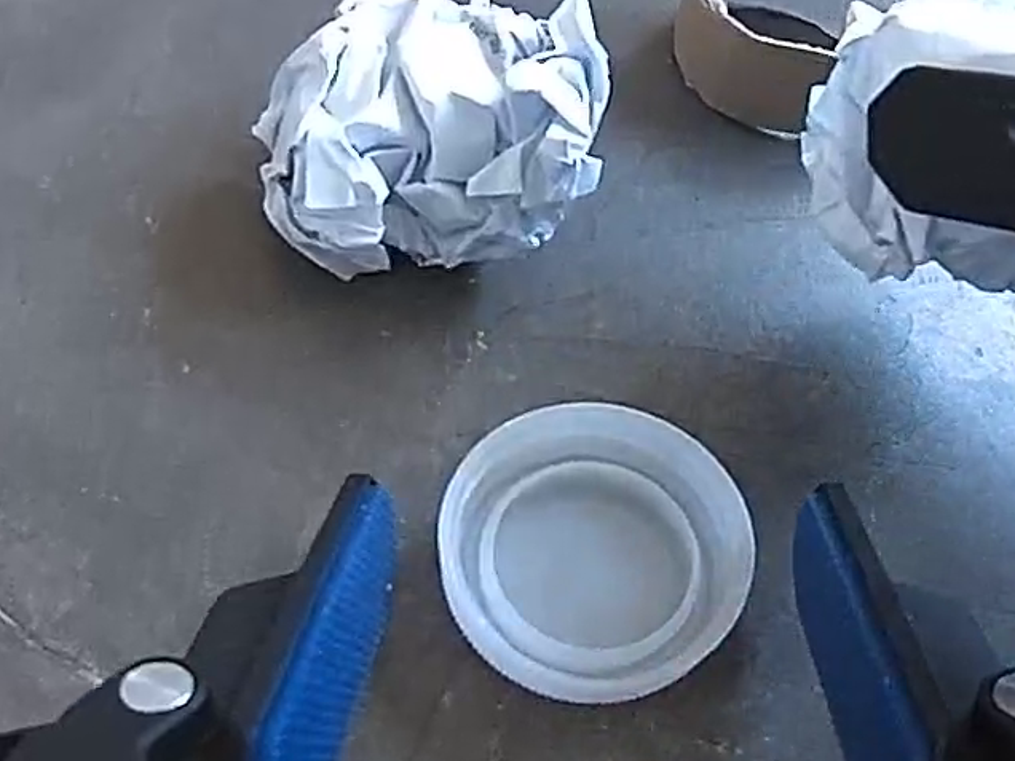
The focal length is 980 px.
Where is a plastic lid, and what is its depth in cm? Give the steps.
Position in the image: (597, 570)
Endpoints: (480, 440), (702, 662)
Size in pixels = √((702 − 480)² + (662 − 440)²) = 314 px
Actual size ≈ 4.2 cm
Depth = focal length × actual size ÷ size in pixels = 980 × 4.2 ÷ 314 = 13.1 cm
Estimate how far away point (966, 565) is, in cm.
13.6
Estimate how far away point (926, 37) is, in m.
0.129
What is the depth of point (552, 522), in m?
0.127
